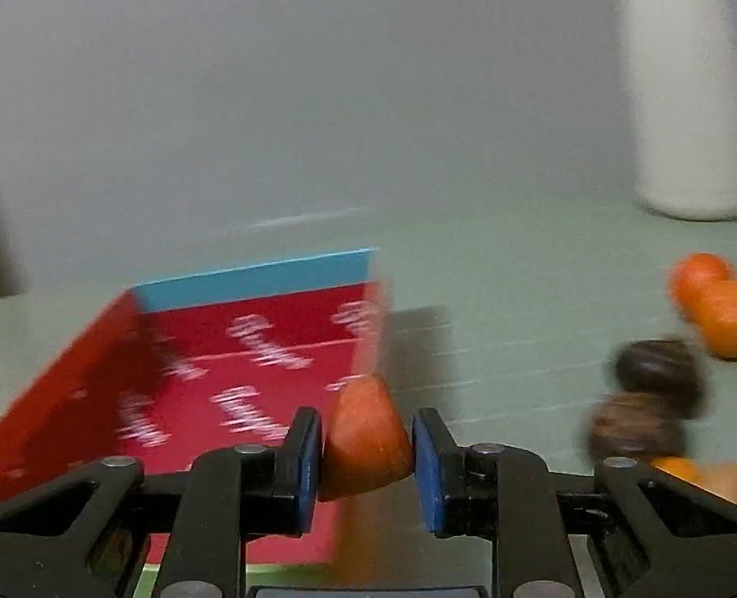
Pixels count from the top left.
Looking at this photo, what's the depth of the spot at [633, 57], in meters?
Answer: 0.442 metres.
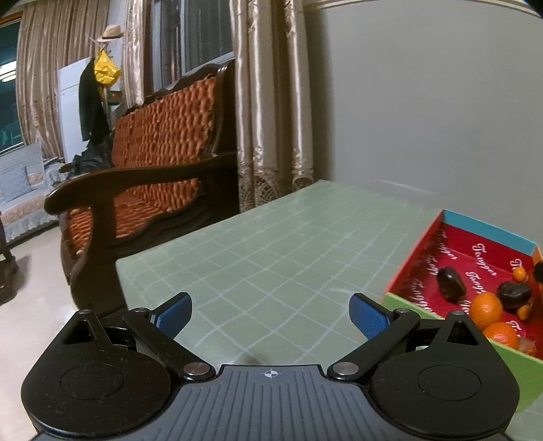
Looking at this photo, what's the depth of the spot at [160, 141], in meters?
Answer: 1.050 metres.
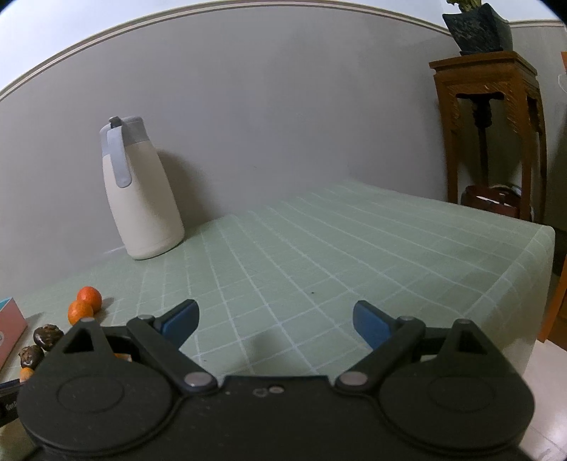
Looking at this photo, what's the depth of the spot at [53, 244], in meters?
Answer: 0.502 metres.
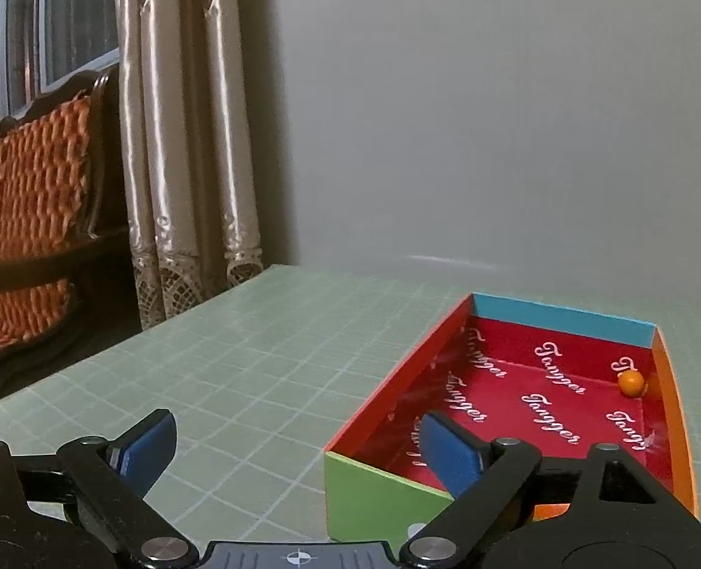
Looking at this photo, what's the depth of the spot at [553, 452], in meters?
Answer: 0.268 metres.
